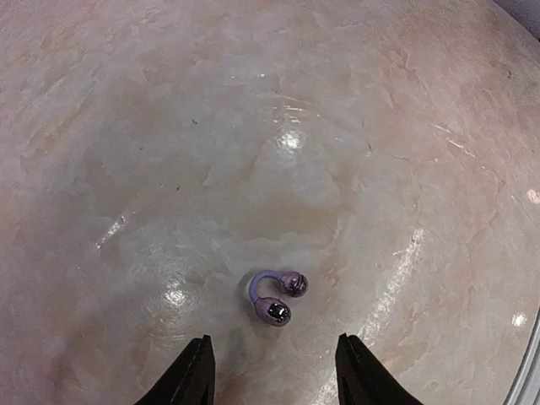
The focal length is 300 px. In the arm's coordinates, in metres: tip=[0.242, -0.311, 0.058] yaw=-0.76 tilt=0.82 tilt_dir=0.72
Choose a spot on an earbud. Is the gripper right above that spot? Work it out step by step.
Earbud: at (271, 308)
Spot straight below the gripper: (264, 338)
Error right in the image ≈ 0.003 m
Error up in the image ≈ 0.015 m
Image right, in the arm's axes = (cos(yaw), sin(yaw)) = (cos(-0.76), sin(-0.76)) = (0.725, -0.689)
Image up, in the arm's axes = (-sin(yaw), cos(yaw)) = (0.689, 0.725)
Move = error right * image right + error up * image up = 0.003 * (0.725, -0.689) + 0.015 * (0.689, 0.725) = (0.013, 0.009) m
Target = tip + move = (0.242, -0.311) + (0.013, 0.009) = (0.255, -0.302) m
Length of the move = sqrt(0.013^2 + 0.009^2) = 0.016 m
Lined up (within 0.02 m)? 0.016 < 0.02, so yes
